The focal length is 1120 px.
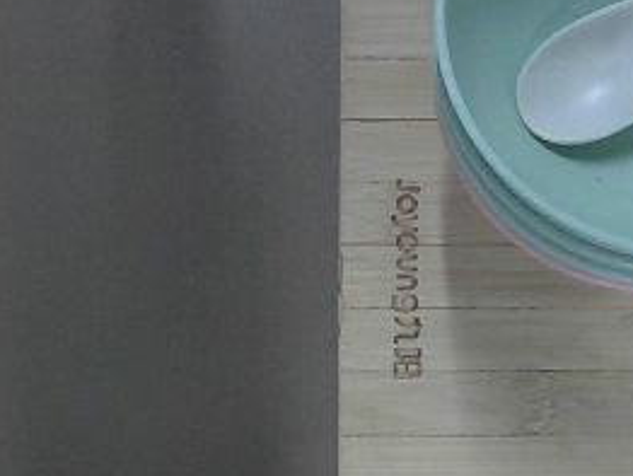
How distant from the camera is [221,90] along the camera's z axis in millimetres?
423

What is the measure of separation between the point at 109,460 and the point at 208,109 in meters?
0.13

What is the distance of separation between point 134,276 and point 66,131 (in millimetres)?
60

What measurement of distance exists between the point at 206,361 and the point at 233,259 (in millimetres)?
38

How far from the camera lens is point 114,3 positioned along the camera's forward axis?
43.1 centimetres

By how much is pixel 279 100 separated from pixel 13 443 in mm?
157

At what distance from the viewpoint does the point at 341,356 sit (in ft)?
1.28

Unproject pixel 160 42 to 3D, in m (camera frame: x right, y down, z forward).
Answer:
(-0.057, -0.073, 0.427)

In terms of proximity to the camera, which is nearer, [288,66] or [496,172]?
[496,172]

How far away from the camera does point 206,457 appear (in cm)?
40.7

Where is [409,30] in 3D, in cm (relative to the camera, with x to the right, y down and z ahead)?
(3.3, -7.5, 40.2)

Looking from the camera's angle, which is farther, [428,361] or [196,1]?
[196,1]

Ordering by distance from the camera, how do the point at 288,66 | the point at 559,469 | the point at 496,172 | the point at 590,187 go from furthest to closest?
the point at 288,66 > the point at 559,469 > the point at 590,187 > the point at 496,172

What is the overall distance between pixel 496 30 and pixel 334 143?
10.4 cm

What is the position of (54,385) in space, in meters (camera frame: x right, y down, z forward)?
(-0.094, 0.053, 0.416)

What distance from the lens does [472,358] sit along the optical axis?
1.266ft

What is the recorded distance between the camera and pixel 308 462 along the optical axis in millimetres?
403

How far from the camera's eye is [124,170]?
423 millimetres

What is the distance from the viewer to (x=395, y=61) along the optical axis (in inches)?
15.78

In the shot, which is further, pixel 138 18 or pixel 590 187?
pixel 138 18

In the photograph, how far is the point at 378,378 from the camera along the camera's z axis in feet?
1.27

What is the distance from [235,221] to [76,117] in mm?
71

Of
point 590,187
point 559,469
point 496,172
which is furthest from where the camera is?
point 559,469
